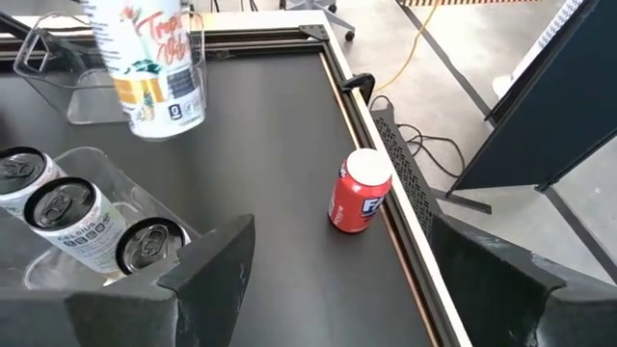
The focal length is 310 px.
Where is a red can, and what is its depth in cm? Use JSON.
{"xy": [362, 184], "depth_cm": 36.0}
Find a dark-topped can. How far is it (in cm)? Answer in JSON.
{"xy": [71, 215], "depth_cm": 26.7}
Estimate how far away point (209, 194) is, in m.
0.470
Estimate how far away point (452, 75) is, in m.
2.149
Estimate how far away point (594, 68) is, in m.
0.992
